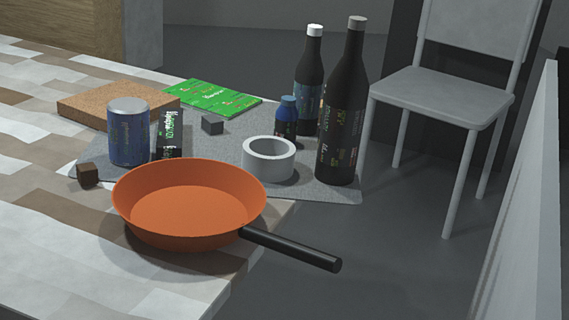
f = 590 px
depth reading for pixel (227, 155) - 115.5 centimetres
sensor-to-book at (213, 98) distance - 138.2 centimetres
the box at (97, 99) observed depth - 126.4 centimetres
